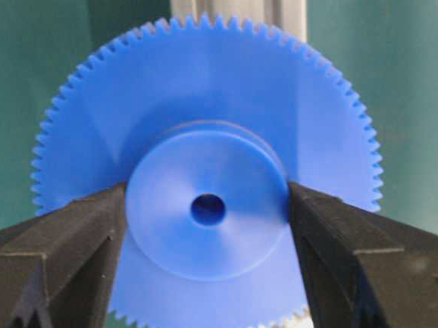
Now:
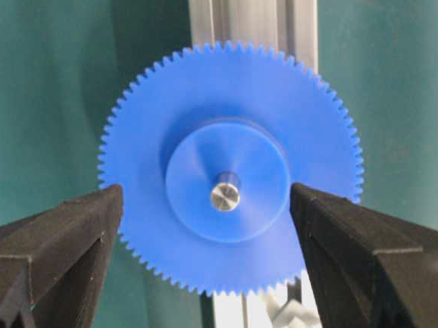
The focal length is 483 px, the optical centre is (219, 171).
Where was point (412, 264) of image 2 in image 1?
on the gripper
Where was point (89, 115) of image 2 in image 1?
hidden
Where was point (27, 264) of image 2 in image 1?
on the gripper
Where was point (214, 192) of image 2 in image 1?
moved
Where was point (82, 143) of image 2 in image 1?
hidden
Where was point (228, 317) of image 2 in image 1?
hidden
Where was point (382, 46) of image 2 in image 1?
[372, 22]
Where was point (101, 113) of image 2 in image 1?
hidden
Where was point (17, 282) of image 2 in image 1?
on the gripper
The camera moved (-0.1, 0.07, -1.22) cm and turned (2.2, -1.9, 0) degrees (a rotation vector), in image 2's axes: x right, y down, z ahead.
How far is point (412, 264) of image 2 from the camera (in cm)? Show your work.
In image 1: it moves with the camera, so can't triangulate
Estimated depth: about 9.2 cm
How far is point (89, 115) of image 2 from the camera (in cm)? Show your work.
In image 1: hidden, so can't triangulate
Estimated depth: about 27.4 cm
